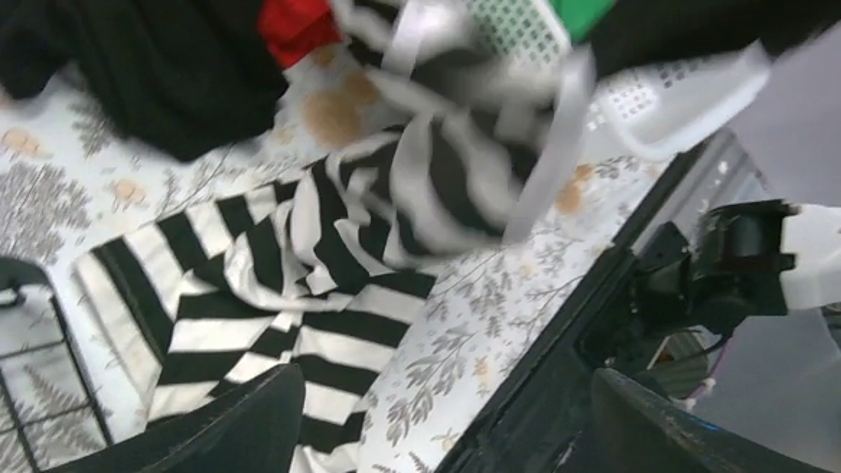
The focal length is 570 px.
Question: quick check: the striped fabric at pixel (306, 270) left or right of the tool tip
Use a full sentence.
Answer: The striped fabric lies to the gripper's left.

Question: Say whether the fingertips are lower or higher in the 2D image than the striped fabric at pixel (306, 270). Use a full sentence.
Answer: In the 2D image, the fingertips appear lower than the striped fabric at pixel (306, 270).

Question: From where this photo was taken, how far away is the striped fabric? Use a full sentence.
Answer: The distance between the lens and the striped fabric is 13.5 in.

